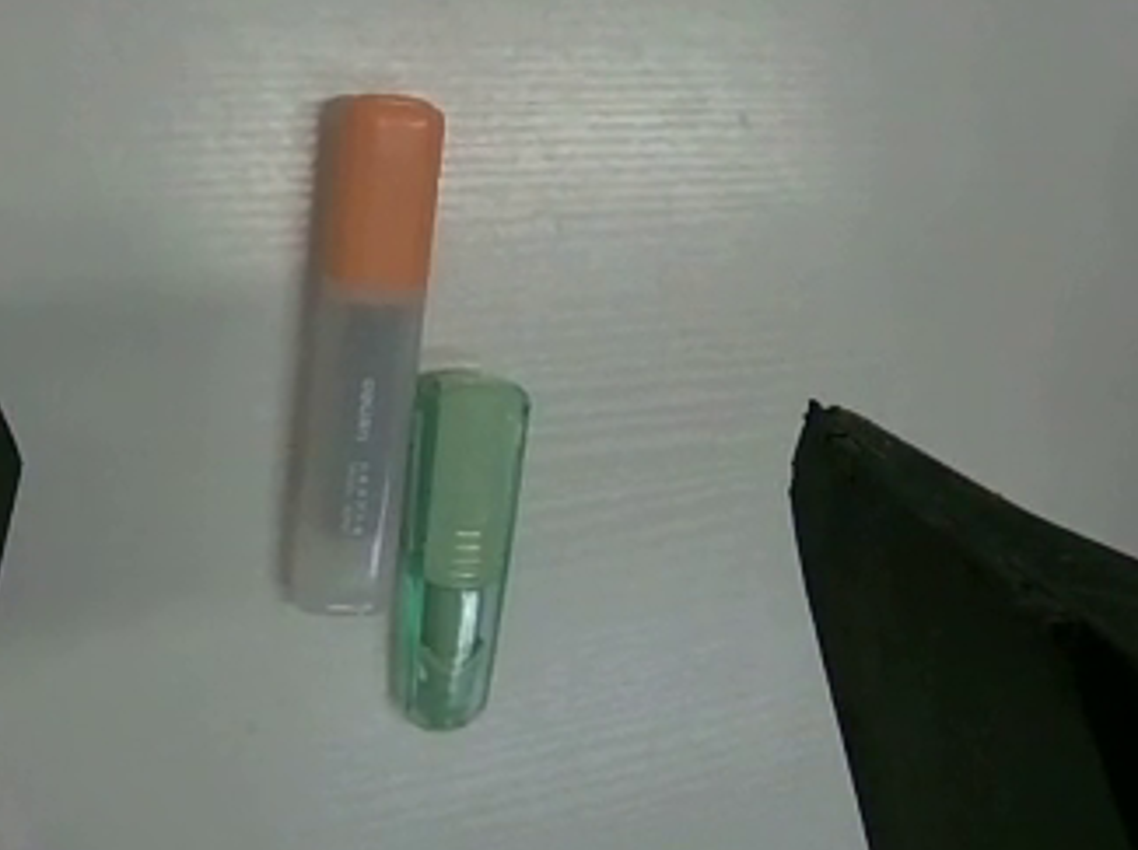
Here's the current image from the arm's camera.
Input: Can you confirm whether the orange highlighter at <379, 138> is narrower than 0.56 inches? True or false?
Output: false
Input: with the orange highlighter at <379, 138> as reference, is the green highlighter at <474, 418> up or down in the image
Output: down
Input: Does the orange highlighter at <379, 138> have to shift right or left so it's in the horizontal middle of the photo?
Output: right
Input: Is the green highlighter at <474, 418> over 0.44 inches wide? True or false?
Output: true
